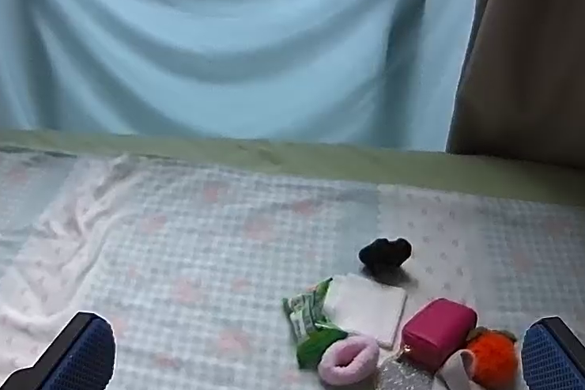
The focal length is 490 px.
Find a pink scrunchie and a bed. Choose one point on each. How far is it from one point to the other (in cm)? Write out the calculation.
Pink scrunchie: at (349, 359), depth ≈ 57.2 cm
Bed: at (163, 251), depth ≈ 73.1 cm
Gap in the image plane ≈ 30.1 cm
Depth gap = 73.1 - 57.2 = 15.9 cm
Distance = √(gap in the image plane² + depth gap²) = √(30.1² + 15.9²) = 34.0 cm
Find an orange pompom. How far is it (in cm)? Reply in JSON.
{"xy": [492, 361], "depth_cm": 55.1}
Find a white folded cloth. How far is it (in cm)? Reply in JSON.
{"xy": [366, 308], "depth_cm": 67.0}
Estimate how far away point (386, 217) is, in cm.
81.3
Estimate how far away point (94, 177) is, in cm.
84.3
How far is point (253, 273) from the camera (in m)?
0.711
